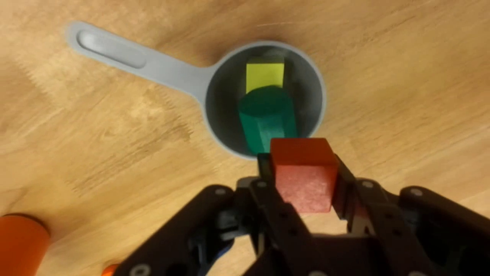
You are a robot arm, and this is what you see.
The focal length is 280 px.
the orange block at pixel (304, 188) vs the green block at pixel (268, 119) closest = orange block
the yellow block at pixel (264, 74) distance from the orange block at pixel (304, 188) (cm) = 9
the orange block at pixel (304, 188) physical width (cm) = 3
